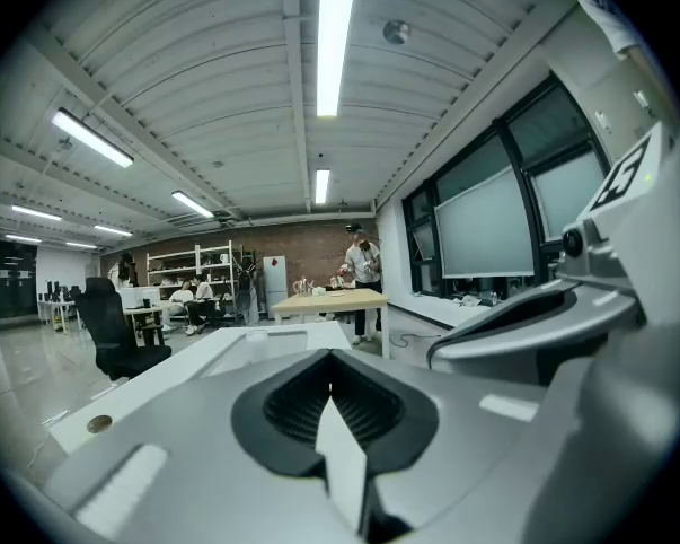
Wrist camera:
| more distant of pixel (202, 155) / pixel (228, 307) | pixel (228, 307) |
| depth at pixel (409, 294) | 3.2 meters |
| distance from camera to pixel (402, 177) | 2.7 meters |
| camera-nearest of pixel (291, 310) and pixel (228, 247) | pixel (291, 310) |
